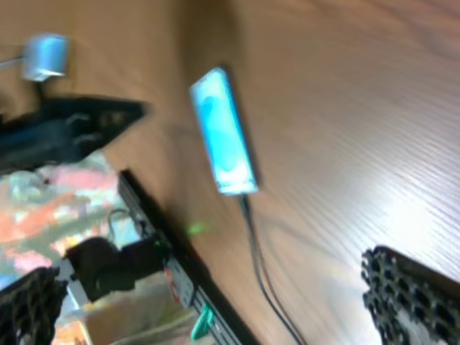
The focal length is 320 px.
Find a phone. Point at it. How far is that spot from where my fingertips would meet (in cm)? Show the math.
Where the fingertips would meet: pixel (199, 282), depth ≈ 9.5 cm
Phone: pixel (210, 91), depth ≈ 38.3 cm
Ahead = object depth - fingertip depth = 38.3 - 9.5 = 28.8 cm
Right of the fingertips ≈ 1.3 cm
Down from the fingertips ≈ -12.1 cm
Distance = √(ahead² + right² + down²) = √(28.8² + 1.3² + (-12.1)²) = 31.3 cm
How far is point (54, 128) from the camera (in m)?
0.293
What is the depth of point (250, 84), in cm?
33.9
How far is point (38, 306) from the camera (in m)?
0.085
